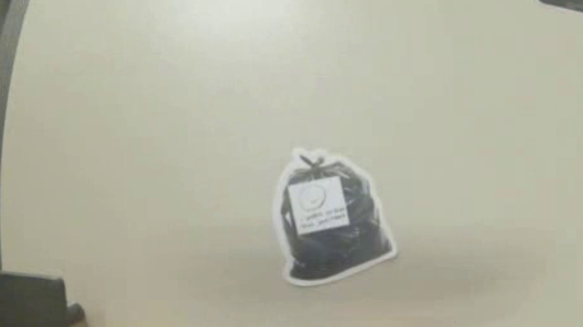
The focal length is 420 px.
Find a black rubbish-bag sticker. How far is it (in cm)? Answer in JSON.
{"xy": [329, 211], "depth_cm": 15.6}
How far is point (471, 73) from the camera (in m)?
0.16
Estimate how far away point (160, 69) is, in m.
0.17
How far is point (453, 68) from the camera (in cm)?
15.7
